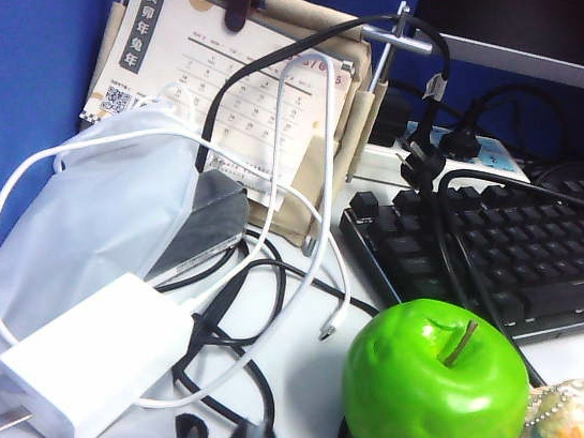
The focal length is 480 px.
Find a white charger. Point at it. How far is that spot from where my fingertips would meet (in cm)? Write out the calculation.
Where the fingertips would meet: at (255, 428), depth ≈ 9.5 cm
White charger: at (91, 373), depth ≈ 19.5 cm
Ahead = object depth - fingertip depth = 19.5 - 9.5 = 10.0 cm
Right of the fingertips ≈ -7.5 cm
Down from the fingertips ≈ 1.8 cm
Distance = √(ahead² + right² + down²) = √(10.0² + (-7.5)² + 1.8²) = 12.6 cm
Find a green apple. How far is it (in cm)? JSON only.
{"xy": [433, 405], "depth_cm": 19.3}
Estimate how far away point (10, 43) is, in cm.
24.5
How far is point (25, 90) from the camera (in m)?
0.269
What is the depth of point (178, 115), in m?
0.343
